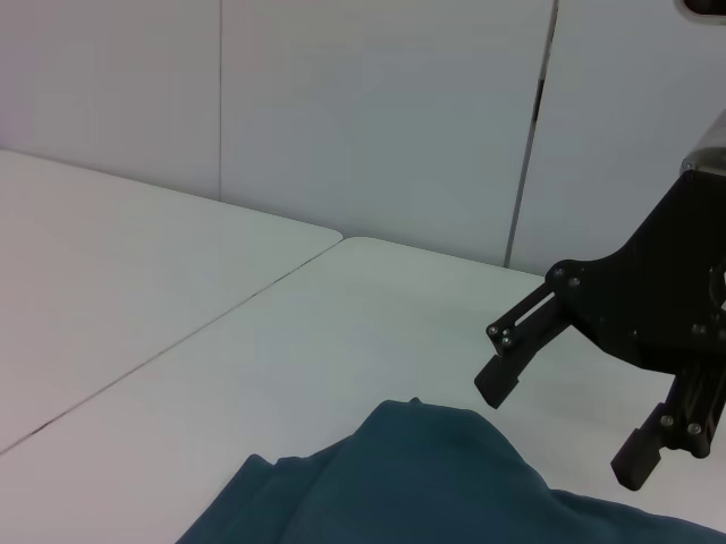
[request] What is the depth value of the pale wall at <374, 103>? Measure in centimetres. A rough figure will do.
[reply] 79 centimeters
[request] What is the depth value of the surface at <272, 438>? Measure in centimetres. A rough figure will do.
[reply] 45 centimeters
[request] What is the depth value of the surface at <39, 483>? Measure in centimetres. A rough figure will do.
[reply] 40 centimeters
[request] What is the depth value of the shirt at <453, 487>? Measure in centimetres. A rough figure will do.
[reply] 41 centimeters
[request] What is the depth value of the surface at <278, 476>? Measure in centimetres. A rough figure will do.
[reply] 41 centimeters
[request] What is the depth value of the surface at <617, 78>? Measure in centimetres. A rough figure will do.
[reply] 68 centimeters
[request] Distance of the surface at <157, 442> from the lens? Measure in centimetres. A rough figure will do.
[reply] 44 centimeters
